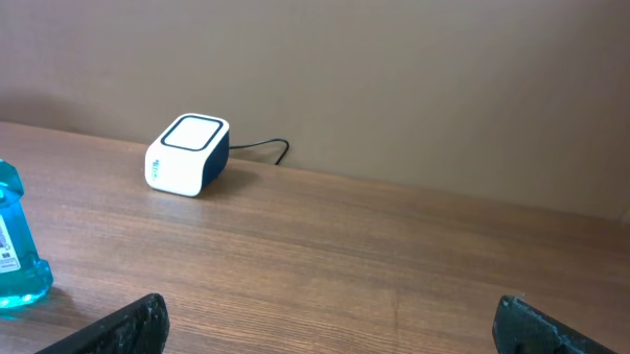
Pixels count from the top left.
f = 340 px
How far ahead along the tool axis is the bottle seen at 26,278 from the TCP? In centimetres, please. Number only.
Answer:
15.1
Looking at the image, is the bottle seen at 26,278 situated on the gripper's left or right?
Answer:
left
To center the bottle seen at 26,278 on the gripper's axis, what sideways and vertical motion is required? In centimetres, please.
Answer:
25.7 left; 11.6 down
